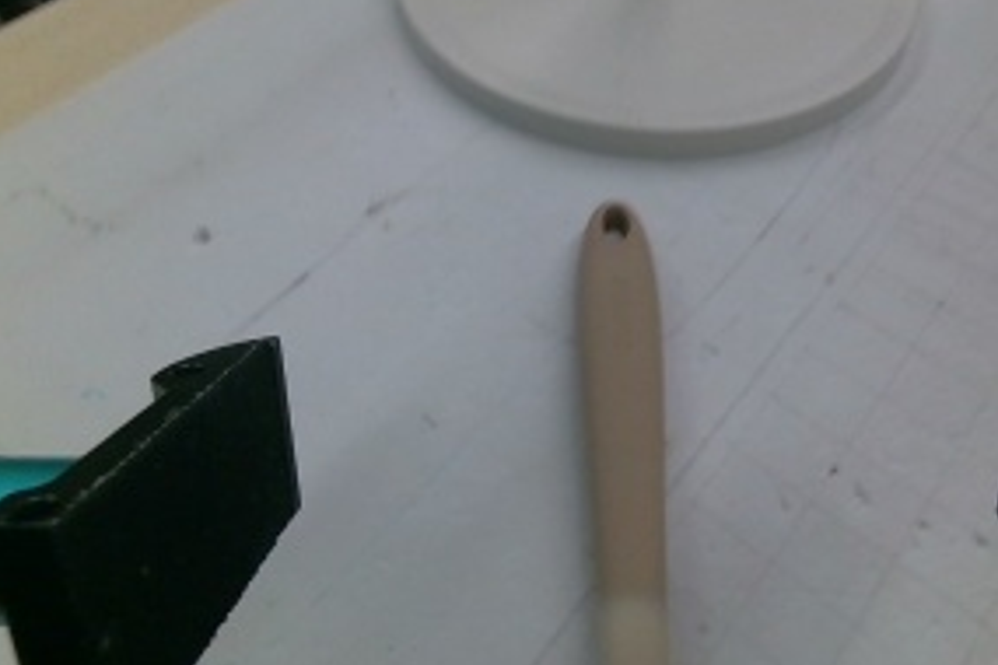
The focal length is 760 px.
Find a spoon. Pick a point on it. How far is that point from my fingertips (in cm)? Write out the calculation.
Where the fingertips would meet: pixel (639, 372), depth ≈ 11.2 cm
Spoon: pixel (625, 474), depth ≈ 18.1 cm
Forward = object depth − fingertip depth = 18.1 − 11.2 = 6.9 cm
Right of the fingertips ≈ 0.3 cm
Down from the fingertips ≈ 2.9 cm
Straight-line distance = √(forward² + right² + down²) = √(6.9² + 0.3² + 2.9²) = 7.5 cm
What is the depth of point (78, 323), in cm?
22.3
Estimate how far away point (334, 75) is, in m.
0.282
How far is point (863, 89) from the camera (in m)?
0.266
